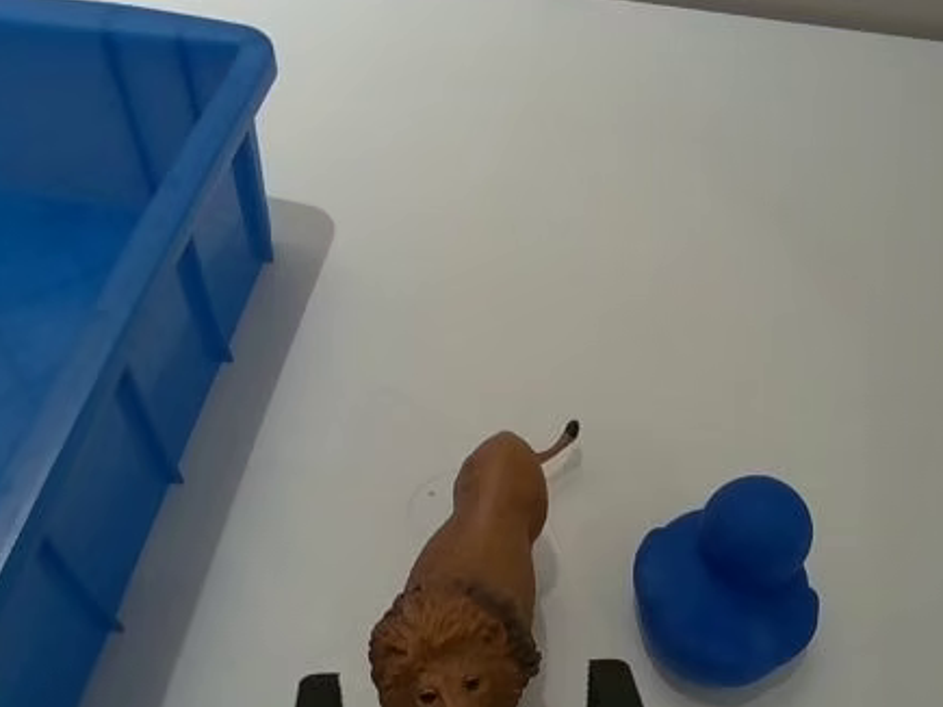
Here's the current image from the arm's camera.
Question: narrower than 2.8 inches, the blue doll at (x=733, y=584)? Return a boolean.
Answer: True

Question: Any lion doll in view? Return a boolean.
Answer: True

